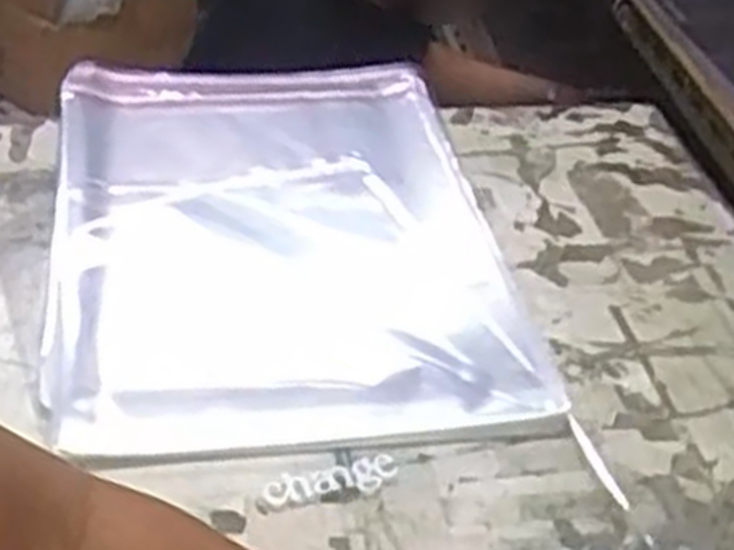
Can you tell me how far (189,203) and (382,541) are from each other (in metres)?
0.340

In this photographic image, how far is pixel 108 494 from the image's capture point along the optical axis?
36.5 centimetres

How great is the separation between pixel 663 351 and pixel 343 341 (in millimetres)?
209

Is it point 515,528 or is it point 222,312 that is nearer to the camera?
point 515,528

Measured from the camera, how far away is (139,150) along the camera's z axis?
35.46 inches

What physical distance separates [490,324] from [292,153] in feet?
0.774

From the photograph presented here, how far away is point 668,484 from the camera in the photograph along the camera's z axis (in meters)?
0.689

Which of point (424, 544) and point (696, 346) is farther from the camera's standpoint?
point (696, 346)

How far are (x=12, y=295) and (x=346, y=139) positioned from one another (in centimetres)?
31.4

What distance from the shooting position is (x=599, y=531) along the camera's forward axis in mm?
649

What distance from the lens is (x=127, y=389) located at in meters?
0.720

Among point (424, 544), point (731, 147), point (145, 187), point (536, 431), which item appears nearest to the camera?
point (424, 544)

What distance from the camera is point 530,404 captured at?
71.7 cm

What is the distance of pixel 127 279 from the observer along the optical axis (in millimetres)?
806

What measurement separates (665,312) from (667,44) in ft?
1.118

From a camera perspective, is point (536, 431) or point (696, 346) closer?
point (536, 431)

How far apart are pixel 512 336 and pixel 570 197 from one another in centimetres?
18.2

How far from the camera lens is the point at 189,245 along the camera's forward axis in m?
0.834

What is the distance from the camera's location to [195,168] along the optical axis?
896mm

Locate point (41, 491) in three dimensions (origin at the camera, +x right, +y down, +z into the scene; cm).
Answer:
(-9.4, 6.2, 33.3)

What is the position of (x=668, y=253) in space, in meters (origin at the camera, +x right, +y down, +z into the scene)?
(0.216, -0.016, 0.863)

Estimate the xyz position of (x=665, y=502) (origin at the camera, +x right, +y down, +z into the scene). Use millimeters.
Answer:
(168, 128, 677)

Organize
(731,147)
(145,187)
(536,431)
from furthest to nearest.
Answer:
1. (731,147)
2. (145,187)
3. (536,431)
